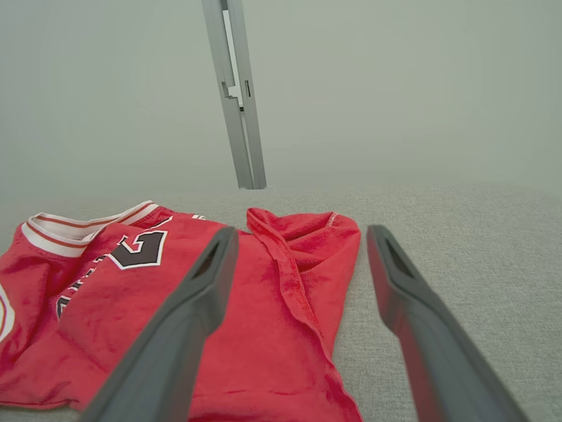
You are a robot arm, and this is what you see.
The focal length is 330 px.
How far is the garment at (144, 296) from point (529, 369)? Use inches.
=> 11.4in
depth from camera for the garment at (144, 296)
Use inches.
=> 10.5in
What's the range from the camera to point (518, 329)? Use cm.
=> 24.6cm
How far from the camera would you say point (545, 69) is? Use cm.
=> 62.8cm
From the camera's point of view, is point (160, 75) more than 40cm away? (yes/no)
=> yes
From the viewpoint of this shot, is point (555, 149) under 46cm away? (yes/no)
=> no
